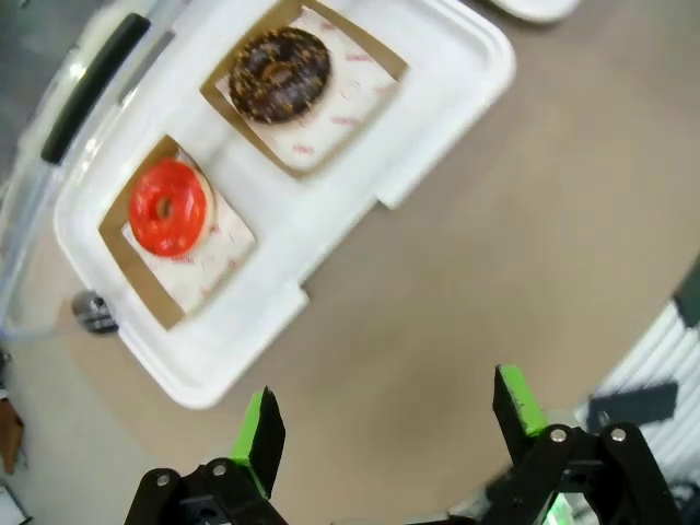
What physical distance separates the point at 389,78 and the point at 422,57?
0.035m

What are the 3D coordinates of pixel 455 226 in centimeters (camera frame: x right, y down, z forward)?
(8.8, -3.4, 32.2)

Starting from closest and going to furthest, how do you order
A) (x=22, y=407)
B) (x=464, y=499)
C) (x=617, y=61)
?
(x=617, y=61) → (x=464, y=499) → (x=22, y=407)

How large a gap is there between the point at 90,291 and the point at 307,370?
9.79 inches

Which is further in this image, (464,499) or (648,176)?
(464,499)

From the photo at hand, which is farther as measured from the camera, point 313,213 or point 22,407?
point 22,407

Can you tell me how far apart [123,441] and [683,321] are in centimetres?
194.1

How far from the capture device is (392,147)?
0.321 m

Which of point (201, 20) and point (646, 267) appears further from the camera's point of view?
point (201, 20)

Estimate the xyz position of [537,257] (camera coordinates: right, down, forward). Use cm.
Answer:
(15.9, -0.9, 31.1)

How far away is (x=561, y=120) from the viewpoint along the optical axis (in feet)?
0.972

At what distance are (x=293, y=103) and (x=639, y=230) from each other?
323 mm

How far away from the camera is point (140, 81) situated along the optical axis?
0.357 m

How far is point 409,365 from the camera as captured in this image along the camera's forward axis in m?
0.339

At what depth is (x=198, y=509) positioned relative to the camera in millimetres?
86

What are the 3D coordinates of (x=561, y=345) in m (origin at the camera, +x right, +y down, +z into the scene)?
(0.187, 0.068, 0.312)

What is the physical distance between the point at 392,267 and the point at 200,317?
0.627 ft

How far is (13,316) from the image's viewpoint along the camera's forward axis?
0.245m

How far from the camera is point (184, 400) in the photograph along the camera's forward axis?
35.6 cm

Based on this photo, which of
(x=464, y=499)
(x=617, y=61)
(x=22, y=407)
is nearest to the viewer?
(x=617, y=61)

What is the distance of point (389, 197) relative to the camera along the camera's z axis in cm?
30.5

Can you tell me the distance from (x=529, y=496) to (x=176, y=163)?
0.354 meters

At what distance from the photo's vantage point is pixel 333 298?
34.6 cm
